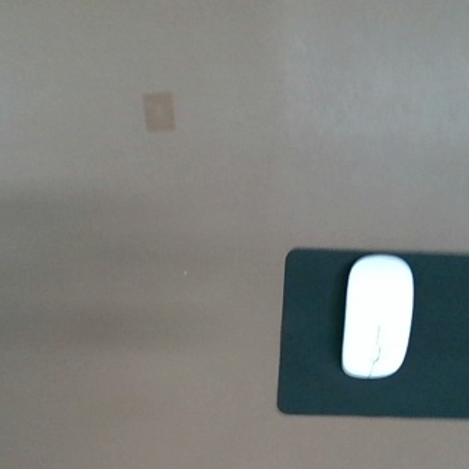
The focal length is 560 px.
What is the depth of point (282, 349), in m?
0.532
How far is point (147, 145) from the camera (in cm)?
47.5
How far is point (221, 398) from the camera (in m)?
0.549
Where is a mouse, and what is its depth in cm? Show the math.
Pixel: (381, 285)
Edge pixels: (373, 378), (383, 255)
Apparent size = √((383 − 373)² + (378 − 255)²) = 123 px
Actual size ≈ 11.6 cm
Depth = focal length × actual size ÷ apparent size = 560 × 11.6 ÷ 123 = 52.8 cm
